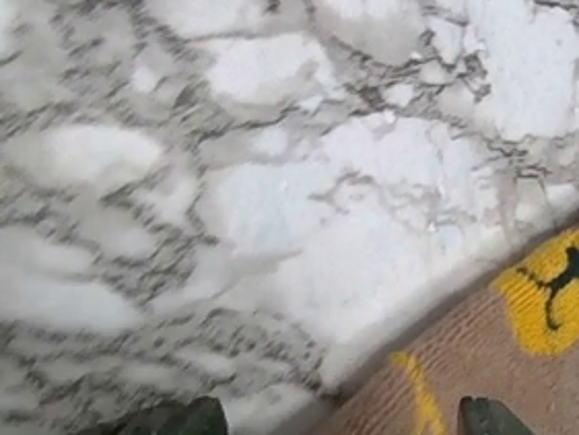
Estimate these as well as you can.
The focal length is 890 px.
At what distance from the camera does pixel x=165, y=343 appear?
The camera is 0.147 m from pixel x=165, y=343.
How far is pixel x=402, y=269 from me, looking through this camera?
I'd say 0.194 m.
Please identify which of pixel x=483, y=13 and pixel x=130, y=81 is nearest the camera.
Pixel x=130, y=81 is nearer.
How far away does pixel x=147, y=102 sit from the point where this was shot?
Estimated at 0.148 m.
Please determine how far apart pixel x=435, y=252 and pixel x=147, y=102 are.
Looks like 0.083 m.
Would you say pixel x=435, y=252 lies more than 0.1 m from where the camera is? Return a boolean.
True
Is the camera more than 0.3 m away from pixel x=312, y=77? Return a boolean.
False
